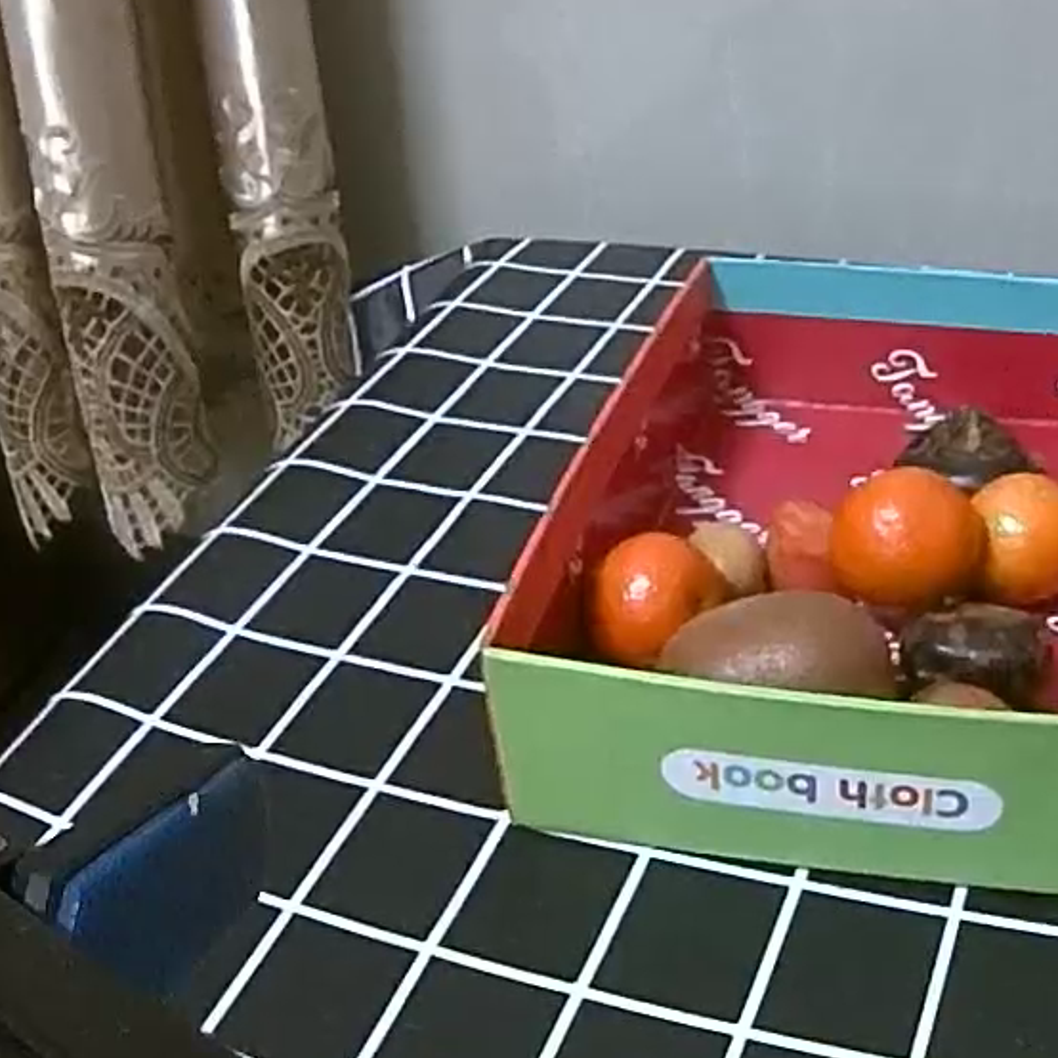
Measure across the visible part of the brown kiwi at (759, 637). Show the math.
Real size: about 5.4 cm
Opposite edges: (678, 630), (889, 649)
Size in pixels = sqrt((889 - 678)^2 + (649 - 630)^2) = 212 px
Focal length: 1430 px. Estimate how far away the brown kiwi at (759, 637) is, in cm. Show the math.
Distance = focal length * real size / size in pixels = 1430 * 5.4 / 212 = 36.4 cm
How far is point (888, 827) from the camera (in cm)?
32.6
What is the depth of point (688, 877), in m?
0.341
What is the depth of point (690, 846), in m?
0.343
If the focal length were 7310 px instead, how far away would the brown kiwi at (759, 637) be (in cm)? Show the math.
Distance = focal length * real size / size in pixels = 7310 * 5.4 / 212 = 186.2 cm
